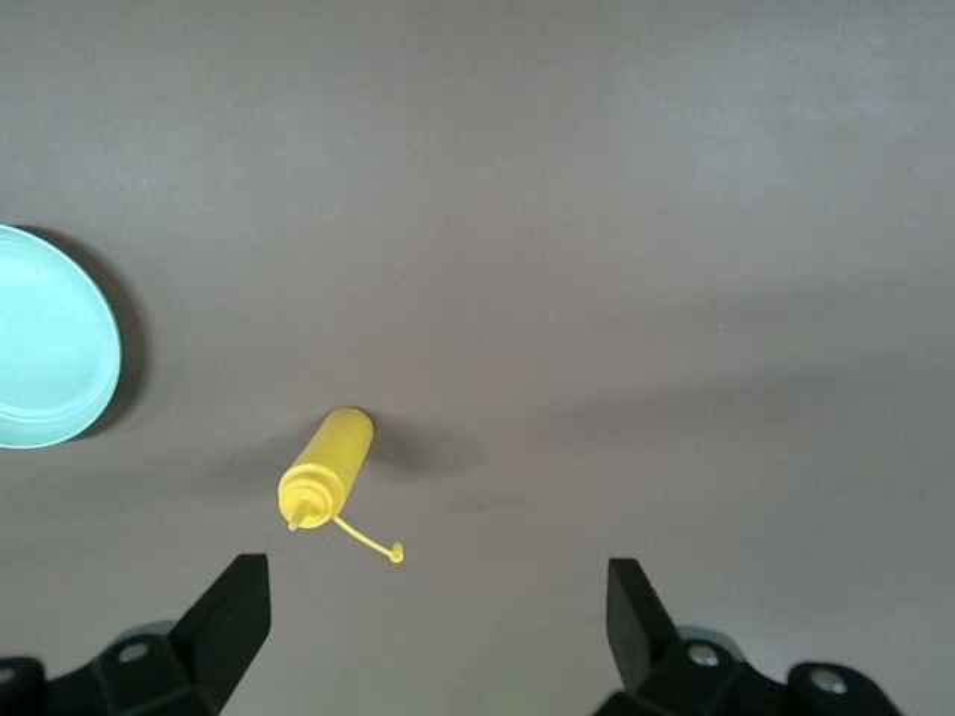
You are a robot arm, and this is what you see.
lateral correction for the yellow squeeze bottle at pixel (x=317, y=484) ... Left
depth reading for the yellow squeeze bottle at pixel (x=317, y=484) ... 40.3 centimeters
